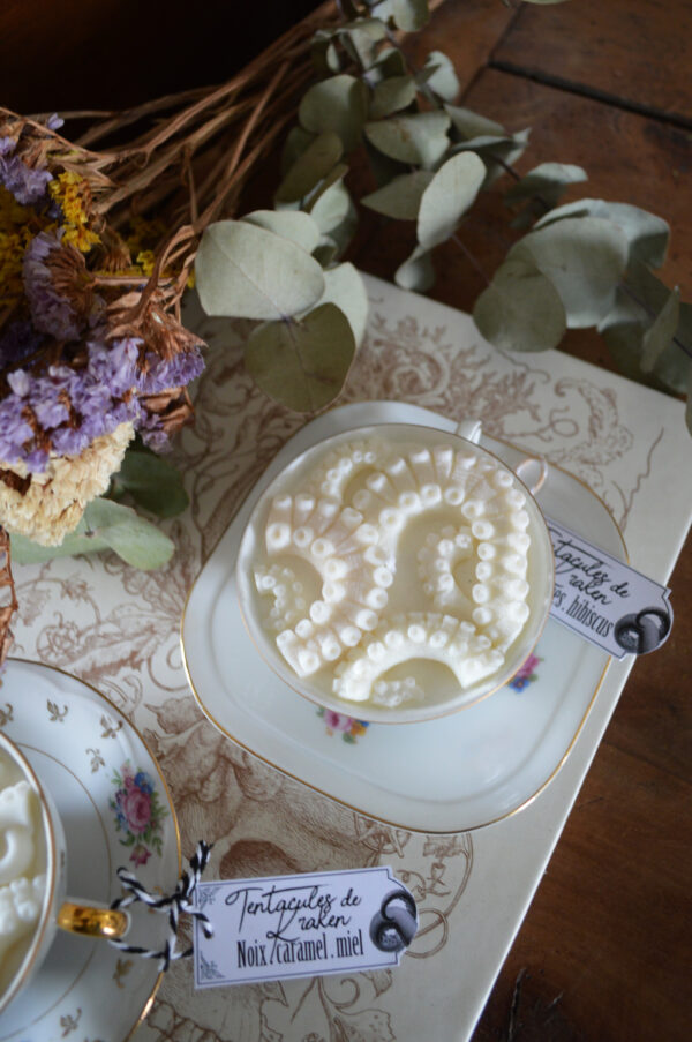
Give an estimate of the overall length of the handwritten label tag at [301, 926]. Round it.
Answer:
Approx. 0.07 meters.
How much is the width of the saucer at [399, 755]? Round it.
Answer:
Approx. 0.14 meters.
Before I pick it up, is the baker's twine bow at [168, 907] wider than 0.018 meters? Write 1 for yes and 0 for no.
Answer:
1
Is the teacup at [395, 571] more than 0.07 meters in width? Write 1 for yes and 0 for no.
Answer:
1
